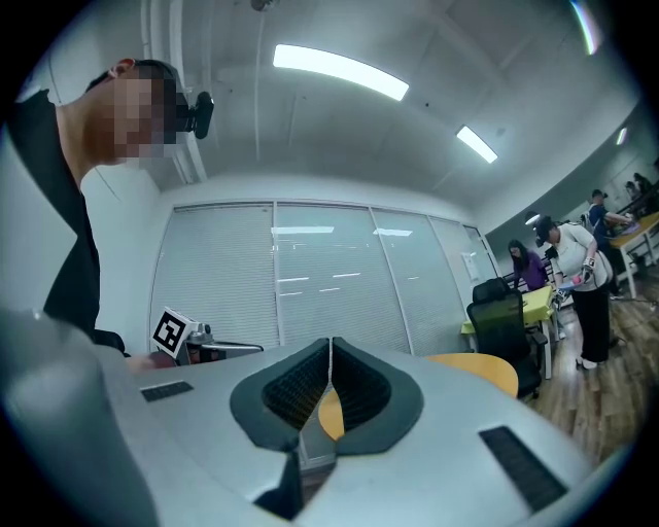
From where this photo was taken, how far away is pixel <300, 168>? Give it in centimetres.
around 178.1 centimetres
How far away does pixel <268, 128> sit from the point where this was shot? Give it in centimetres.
around 185.8 centimetres
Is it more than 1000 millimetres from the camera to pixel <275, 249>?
yes
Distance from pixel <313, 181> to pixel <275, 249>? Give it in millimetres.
around 1016 millimetres
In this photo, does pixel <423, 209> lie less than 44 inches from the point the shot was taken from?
no
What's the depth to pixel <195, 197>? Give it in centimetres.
around 126.9 centimetres
